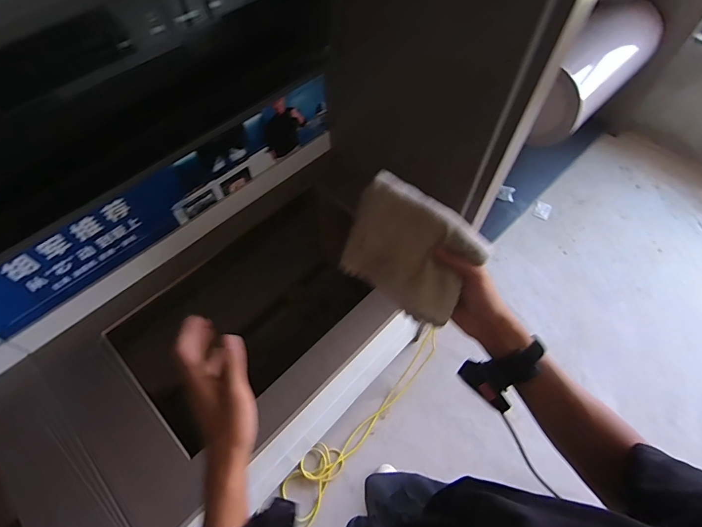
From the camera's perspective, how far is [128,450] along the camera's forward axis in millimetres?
756

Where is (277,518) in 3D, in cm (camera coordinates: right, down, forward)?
(-7.0, 24.6, 36.2)

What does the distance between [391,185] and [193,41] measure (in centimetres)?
69.4

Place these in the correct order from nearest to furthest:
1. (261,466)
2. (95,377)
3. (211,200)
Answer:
(95,377) < (211,200) < (261,466)

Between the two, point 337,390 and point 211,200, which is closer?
point 211,200

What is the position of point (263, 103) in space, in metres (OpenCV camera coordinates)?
(-0.217, -0.397, 0.924)

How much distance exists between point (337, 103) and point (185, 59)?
0.367 metres

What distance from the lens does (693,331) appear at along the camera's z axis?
1.548m

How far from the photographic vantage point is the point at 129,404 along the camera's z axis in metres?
0.798

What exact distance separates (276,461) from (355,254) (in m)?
1.104

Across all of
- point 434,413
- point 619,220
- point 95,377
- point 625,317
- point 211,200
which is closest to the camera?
point 95,377

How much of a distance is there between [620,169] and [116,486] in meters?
2.348

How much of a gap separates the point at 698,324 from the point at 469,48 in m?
1.643

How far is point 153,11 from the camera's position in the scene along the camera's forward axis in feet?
2.630

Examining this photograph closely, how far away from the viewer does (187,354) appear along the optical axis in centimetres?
40.2

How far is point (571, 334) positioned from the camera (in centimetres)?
160.7

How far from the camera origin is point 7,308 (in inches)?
28.90

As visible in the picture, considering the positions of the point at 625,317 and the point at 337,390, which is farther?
the point at 625,317

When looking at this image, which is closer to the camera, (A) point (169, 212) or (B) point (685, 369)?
(A) point (169, 212)

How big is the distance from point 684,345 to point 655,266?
1.166 feet

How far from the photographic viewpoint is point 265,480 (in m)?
1.274

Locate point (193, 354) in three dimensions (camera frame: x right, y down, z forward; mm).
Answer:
(-171, 98, 406)

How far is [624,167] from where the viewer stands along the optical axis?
1900 mm
